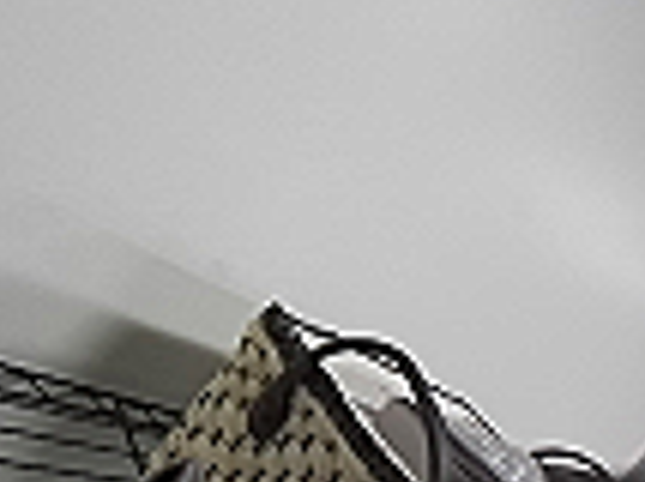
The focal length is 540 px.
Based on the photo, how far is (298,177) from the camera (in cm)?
55.2

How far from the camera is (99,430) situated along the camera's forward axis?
0.558m

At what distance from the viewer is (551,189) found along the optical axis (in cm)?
79.7

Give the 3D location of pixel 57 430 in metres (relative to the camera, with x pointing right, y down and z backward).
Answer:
(-0.271, 0.195, -0.526)

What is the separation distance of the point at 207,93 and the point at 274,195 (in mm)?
130

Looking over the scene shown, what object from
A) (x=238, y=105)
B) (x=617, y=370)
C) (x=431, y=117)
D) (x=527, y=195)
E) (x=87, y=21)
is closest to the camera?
(x=87, y=21)

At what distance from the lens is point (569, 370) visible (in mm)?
1093

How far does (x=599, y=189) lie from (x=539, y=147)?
0.612ft

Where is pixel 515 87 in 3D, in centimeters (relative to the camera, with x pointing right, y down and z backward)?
(22.6, -18.2, -66.6)

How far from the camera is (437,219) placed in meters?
0.695

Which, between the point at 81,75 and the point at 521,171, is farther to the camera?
the point at 521,171

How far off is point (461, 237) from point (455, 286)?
0.079 meters

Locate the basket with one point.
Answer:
(244, 442)

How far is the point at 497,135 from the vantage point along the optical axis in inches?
27.00

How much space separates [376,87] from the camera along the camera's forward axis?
55.2 centimetres

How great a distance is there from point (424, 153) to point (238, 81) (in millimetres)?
256

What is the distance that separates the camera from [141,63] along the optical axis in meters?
0.413

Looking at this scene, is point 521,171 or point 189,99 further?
point 521,171
